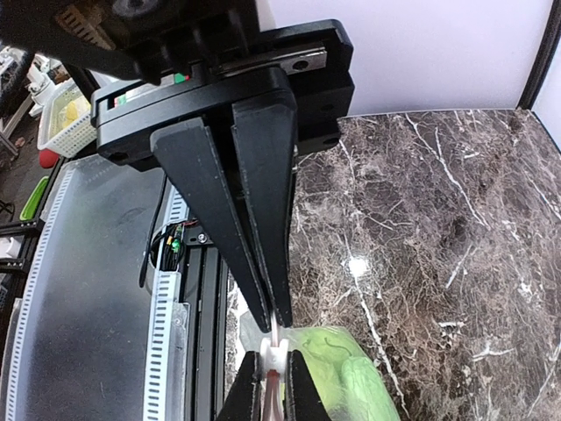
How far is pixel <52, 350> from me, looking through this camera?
About 42.0 cm.

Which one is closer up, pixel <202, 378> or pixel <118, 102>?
Pixel <118, 102>.

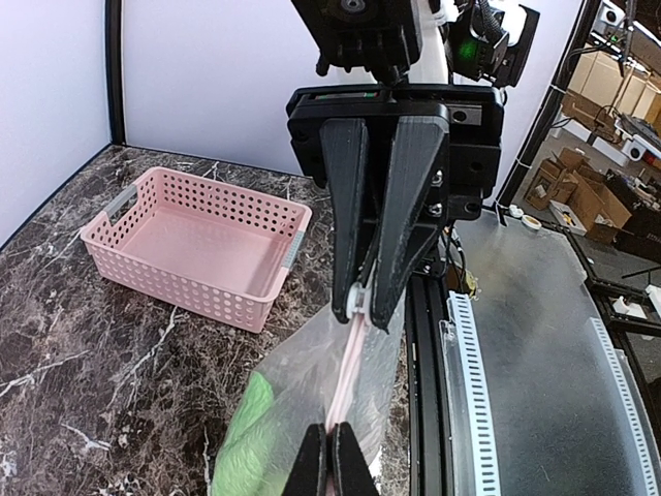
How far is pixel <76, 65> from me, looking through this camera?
About 56.5 cm.

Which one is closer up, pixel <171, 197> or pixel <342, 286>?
Pixel <342, 286>.

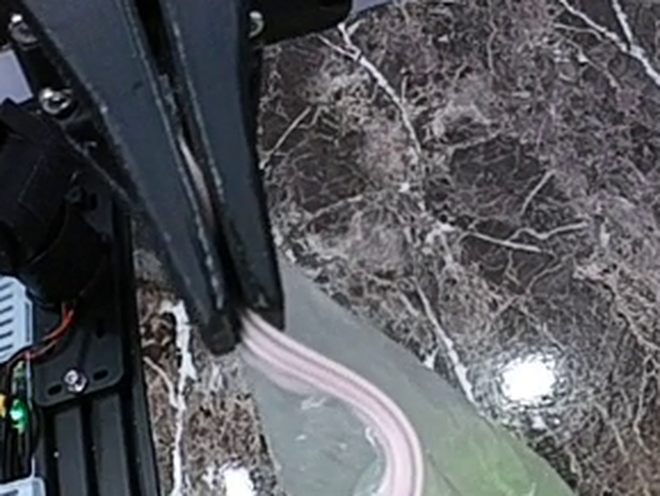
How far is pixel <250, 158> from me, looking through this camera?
About 10.5 cm.

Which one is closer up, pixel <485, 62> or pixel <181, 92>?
Pixel <181, 92>.

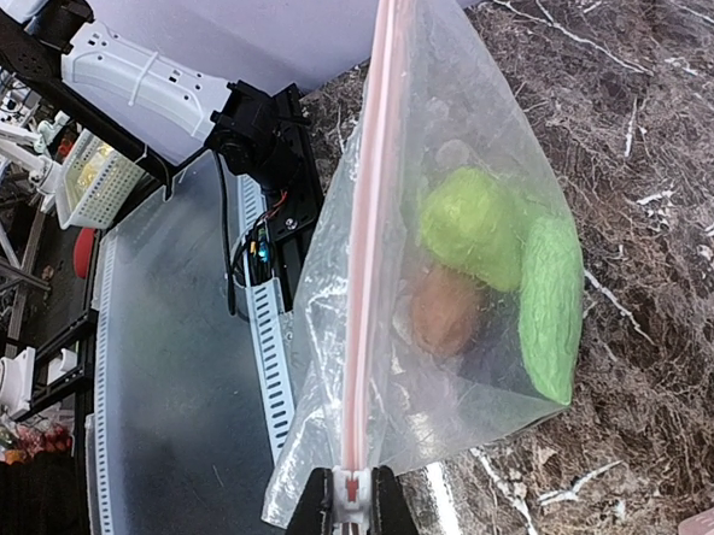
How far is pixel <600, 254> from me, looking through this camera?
About 32.1 cm.

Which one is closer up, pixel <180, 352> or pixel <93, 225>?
Pixel <180, 352>.

